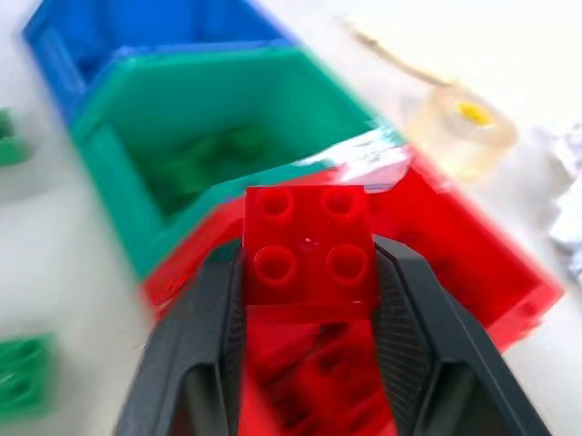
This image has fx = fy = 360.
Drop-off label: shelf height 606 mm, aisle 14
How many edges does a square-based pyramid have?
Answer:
Eight edges
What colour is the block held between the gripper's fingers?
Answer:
Bright red
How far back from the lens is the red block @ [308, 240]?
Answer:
8.7 cm
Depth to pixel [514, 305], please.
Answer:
18.2 cm
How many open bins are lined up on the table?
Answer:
There are three open bins.
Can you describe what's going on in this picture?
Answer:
A dark gripper is holding a studded toy block above a row of colourful open bins on a pale surface. Some loose blocks lie to the left, and what looks like a roll of clear tape sits behind the bins on the right.
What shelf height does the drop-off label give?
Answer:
606 mm
